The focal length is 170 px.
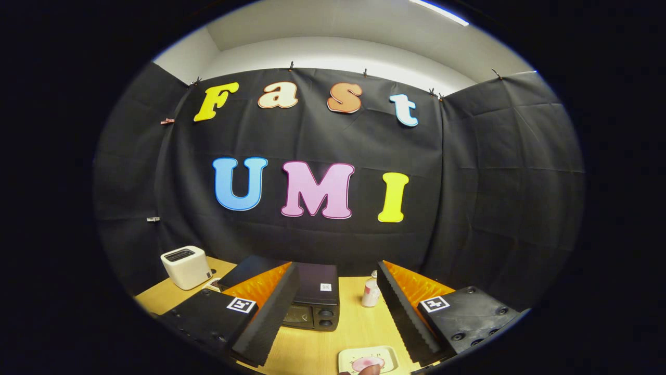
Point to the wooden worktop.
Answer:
(359,323)

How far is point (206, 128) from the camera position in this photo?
72.1cm

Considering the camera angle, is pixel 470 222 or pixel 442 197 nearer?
pixel 470 222

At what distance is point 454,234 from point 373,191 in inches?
23.10

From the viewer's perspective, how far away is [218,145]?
2.441ft

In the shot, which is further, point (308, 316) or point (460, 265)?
point (460, 265)

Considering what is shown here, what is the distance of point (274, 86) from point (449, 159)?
1198mm

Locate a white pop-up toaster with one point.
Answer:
(186,266)

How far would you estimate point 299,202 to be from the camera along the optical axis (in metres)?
0.820

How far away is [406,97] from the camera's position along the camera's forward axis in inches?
34.87

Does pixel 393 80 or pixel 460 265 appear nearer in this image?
pixel 460 265

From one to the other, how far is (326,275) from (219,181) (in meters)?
0.764

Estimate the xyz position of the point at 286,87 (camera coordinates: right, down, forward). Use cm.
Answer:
(-29.9, -71.9, 77.8)

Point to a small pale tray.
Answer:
[347, 359]

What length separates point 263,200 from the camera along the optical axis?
0.795m

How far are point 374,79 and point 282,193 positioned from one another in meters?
0.999

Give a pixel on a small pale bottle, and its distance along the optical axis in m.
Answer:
(370, 291), 0.478 m

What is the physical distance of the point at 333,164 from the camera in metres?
0.835

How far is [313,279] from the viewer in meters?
0.429

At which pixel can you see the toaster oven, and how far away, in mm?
[312, 299], 324 mm

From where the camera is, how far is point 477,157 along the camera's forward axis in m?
0.714

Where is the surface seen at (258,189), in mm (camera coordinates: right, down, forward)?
(-396, -29, 791)
